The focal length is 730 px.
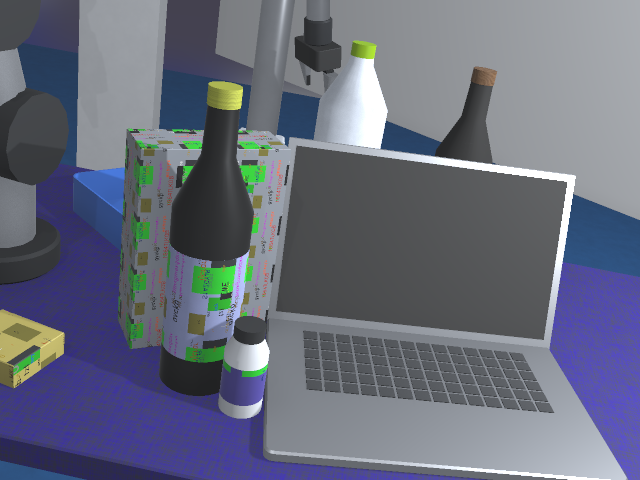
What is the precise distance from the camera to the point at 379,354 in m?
0.817

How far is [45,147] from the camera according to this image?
2.748 ft

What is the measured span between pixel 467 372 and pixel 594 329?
0.267 meters

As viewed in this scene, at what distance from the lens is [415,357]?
82.3 cm

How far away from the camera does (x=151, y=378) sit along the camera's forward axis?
0.735 metres

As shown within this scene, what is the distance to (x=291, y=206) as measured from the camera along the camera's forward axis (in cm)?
84.4

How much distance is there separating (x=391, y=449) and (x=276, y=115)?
0.568 meters

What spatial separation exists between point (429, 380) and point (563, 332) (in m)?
0.267

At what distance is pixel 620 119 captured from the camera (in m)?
3.859

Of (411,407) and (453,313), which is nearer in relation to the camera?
(411,407)

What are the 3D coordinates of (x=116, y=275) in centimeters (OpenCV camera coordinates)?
(-25.5, 4.4, 91.3)

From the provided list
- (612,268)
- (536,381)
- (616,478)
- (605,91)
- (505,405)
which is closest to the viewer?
(616,478)

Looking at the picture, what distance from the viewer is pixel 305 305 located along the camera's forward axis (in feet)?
2.808

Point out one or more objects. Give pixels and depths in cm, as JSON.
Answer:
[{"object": "bottle", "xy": [244, 369], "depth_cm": 67.6}, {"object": "box", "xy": [25, 347], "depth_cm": 70.6}]

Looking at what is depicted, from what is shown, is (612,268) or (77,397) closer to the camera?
(77,397)

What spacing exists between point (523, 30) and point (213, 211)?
3907 mm

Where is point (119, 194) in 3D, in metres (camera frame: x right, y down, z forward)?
(-0.308, -0.070, 1.122)

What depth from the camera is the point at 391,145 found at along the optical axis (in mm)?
4453
